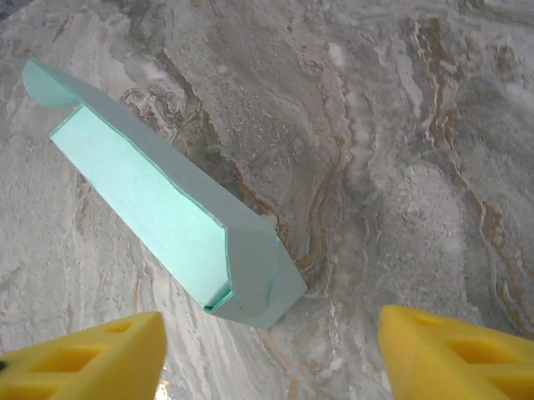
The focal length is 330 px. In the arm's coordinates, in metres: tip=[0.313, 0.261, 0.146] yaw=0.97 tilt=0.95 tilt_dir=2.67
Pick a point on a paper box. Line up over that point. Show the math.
Paper box: at (180, 227)
Spot straight below the gripper: (310, 351)
Offset right in the picture ≈ -0.042 m
Offset up in the picture ≈ 0.044 m
Picture right, in the arm's axes = (cos(yaw), sin(yaw)) = (cos(0.97), sin(0.97)) = (0.565, 0.825)
Picture up, in the arm's axes = (-sin(yaw), cos(yaw)) = (-0.825, 0.565)
Move = offset right · picture right + offset up · picture up = -0.042 · (0.565, 0.825) + 0.044 · (-0.825, 0.565) = (-0.060, -0.010) m
Target = tip + move = (0.313, 0.261) + (-0.060, -0.010) = (0.253, 0.251) m
Length of the move = √((-0.060)² + (-0.010)²) = 0.061 m
Lined up to begin with (within 0.02 m)? 0.061 ≥ 0.02, so no
